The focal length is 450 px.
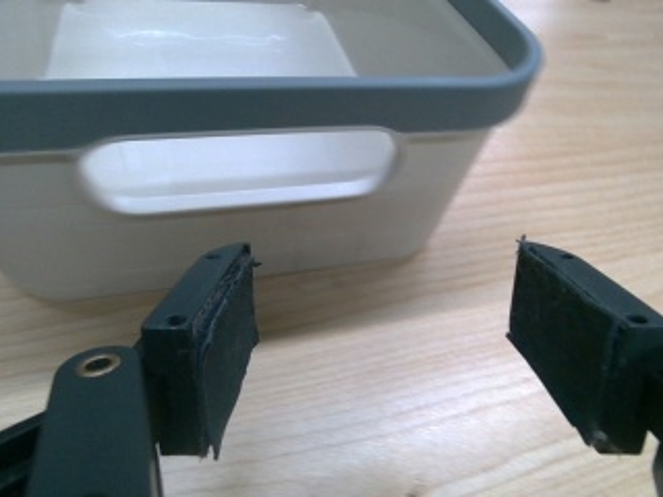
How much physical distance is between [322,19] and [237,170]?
18.3 centimetres

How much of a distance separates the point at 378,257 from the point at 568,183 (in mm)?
139

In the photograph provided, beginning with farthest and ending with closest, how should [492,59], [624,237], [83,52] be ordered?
[83,52], [624,237], [492,59]

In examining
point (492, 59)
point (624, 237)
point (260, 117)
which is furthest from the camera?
point (624, 237)

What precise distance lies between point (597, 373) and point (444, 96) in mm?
86

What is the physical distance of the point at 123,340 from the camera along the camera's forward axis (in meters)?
0.157

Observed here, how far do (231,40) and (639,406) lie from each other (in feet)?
0.999

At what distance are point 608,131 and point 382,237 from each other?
221mm

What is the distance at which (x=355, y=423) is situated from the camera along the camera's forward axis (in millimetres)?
147

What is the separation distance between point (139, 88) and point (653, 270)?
9.36 inches

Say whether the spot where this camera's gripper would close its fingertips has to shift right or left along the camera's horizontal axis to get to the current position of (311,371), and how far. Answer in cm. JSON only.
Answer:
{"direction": "left", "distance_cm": 1.9}

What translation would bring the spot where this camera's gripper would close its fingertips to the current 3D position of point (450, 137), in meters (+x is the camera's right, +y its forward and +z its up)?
(0.026, 0.031, 0.042)

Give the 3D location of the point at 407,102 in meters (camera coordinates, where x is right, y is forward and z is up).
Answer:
(0.021, 0.127, 0.042)

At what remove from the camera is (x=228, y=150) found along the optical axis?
0.751 ft

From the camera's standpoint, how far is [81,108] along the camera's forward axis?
10.4 cm

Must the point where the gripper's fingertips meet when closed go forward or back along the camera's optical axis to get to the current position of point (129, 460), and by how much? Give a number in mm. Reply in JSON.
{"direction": "back", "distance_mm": 63}

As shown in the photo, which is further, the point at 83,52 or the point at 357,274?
the point at 83,52

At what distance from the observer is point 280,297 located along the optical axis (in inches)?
6.90

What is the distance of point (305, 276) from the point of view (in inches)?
7.21

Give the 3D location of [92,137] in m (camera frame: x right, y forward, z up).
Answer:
(-0.059, 0.110, 0.027)

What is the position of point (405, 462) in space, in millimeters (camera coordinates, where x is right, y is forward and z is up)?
(23, 141, -68)

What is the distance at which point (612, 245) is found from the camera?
0.225 m

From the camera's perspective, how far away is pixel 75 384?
0.061 metres

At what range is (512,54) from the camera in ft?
0.537

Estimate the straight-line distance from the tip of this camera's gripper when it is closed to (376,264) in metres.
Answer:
0.082

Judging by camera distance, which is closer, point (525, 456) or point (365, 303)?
point (525, 456)
